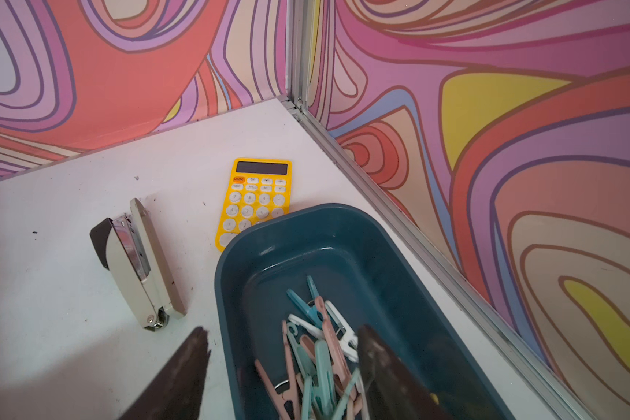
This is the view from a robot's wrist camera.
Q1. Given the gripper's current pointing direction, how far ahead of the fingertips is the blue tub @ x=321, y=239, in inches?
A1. about 6.8 in

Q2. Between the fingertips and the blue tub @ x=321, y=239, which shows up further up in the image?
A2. the blue tub @ x=321, y=239

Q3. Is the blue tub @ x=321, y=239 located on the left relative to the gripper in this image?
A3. no

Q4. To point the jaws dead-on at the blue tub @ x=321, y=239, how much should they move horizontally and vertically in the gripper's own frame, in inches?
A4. 1.8 in right and 3.1 in down

